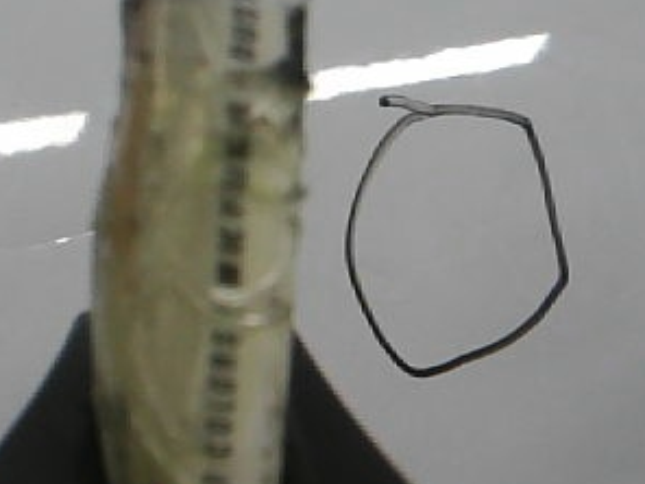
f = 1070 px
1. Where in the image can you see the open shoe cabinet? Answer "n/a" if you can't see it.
n/a
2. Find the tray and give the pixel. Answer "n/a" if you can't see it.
n/a
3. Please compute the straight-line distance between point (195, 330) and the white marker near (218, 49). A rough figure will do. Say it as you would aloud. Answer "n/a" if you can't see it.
two centimetres
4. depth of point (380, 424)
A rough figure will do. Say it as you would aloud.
thirty-nine centimetres
